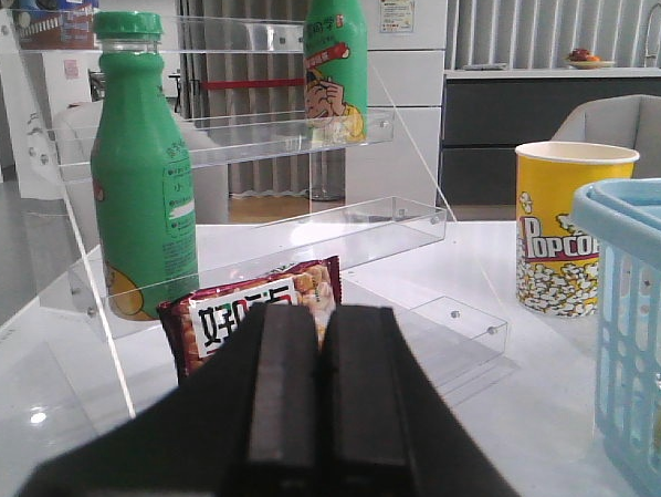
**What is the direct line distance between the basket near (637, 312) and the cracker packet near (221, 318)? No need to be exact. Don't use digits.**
Twenty-six centimetres

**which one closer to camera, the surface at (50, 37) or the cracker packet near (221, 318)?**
The cracker packet near (221, 318)

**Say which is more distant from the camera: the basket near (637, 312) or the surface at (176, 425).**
The basket near (637, 312)

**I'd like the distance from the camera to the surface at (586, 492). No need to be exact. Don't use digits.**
Thirty-seven centimetres

